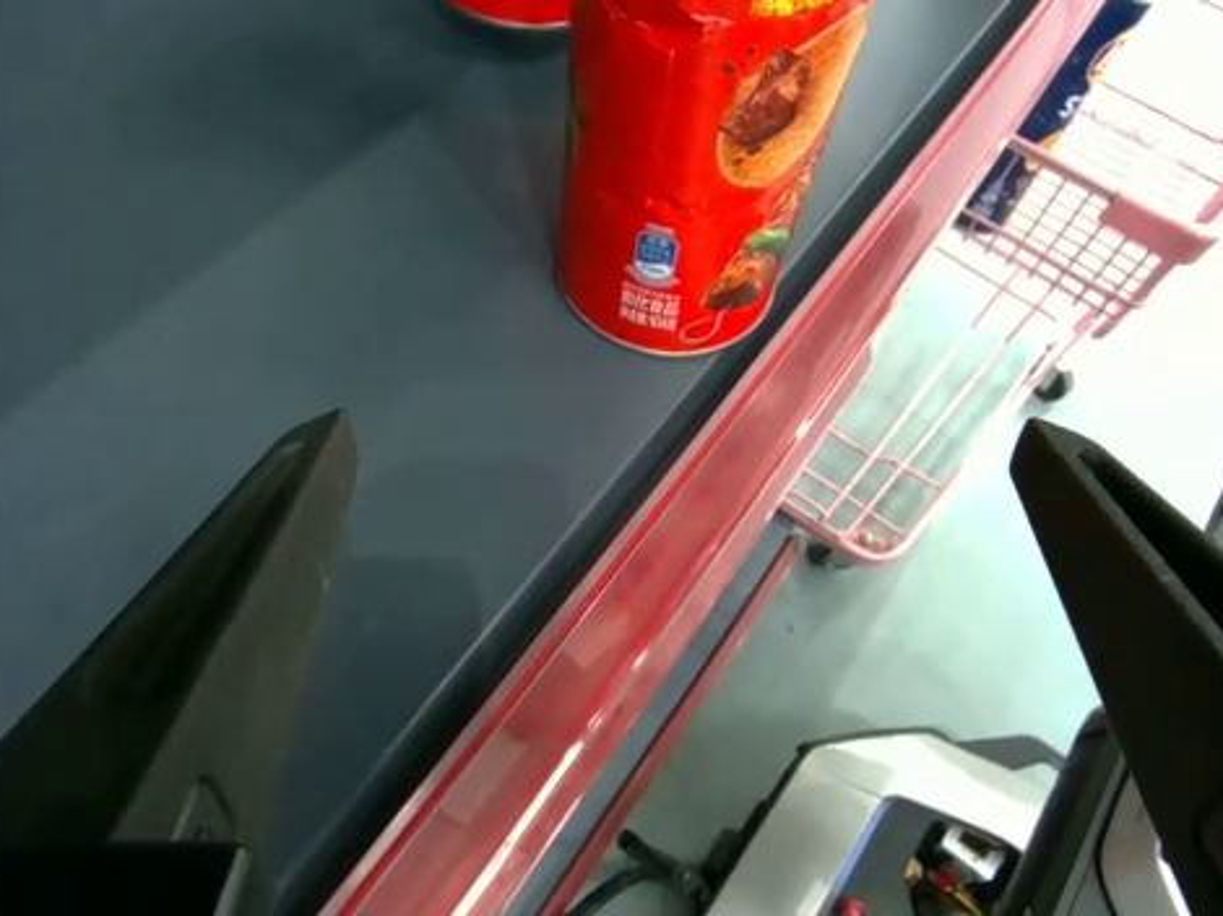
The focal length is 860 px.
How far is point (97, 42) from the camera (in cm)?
28.6
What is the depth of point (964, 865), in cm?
94.2
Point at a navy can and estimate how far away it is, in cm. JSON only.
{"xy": [1104, 42], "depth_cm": 61.0}
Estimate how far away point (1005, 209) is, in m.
0.708
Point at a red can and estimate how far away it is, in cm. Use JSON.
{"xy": [706, 76], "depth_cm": 17.4}
